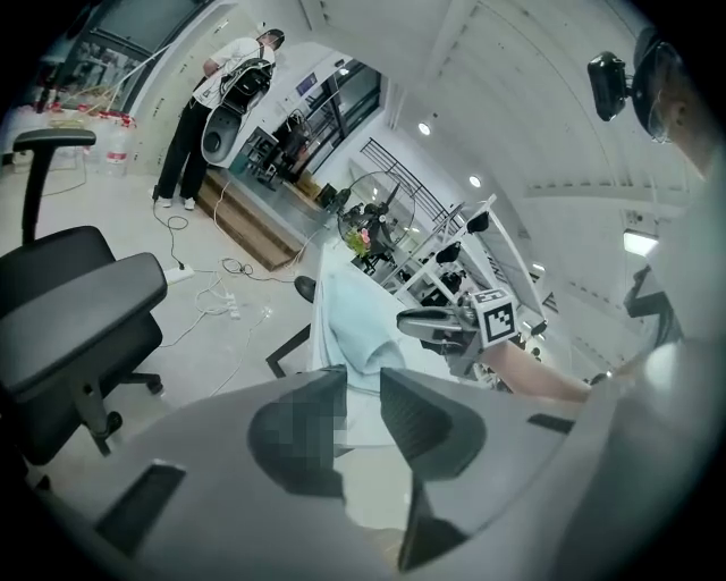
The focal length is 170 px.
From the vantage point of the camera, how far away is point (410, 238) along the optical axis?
6764 millimetres

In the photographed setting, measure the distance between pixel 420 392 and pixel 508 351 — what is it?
0.920 feet

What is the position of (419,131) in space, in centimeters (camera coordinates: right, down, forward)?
(216.4, -589.7, 500.0)

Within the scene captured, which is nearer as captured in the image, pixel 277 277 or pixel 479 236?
pixel 277 277

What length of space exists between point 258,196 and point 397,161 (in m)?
6.262

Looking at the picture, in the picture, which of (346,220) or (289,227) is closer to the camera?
(346,220)

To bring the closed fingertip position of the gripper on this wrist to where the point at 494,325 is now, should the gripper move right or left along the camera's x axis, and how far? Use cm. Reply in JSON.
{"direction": "right", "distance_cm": 18.8}

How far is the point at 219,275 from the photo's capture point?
3.391ft

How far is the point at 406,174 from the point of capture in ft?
20.161

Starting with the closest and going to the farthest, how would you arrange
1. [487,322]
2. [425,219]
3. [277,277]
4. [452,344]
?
1. [487,322]
2. [452,344]
3. [277,277]
4. [425,219]

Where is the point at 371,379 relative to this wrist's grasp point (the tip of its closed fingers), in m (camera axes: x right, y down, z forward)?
(0.009, 0.110, 0.169)

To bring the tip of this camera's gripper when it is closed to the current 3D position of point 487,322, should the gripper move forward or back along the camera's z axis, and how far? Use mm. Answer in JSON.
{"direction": "forward", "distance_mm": 107}

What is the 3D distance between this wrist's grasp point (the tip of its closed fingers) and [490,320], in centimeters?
21.0

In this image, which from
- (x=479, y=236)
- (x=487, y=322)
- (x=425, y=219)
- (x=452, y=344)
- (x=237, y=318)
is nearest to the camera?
(x=487, y=322)

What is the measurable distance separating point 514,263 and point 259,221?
2.957 metres

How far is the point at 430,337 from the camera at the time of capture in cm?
26.0

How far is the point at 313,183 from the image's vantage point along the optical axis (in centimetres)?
492.9

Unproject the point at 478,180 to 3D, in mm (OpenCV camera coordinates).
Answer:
(4367, -3974, 5132)

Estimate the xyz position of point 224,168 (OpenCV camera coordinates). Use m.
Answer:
(-1.982, -1.697, 1.771)

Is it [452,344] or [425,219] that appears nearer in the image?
[452,344]

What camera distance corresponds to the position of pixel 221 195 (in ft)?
4.975

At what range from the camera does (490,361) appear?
9.72 inches

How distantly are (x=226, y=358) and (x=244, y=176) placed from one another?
2.840 m

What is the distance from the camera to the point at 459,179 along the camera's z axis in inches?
228.71

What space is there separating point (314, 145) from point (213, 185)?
4.054 meters

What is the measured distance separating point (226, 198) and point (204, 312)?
61.15 inches

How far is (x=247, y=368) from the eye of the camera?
2.533ft
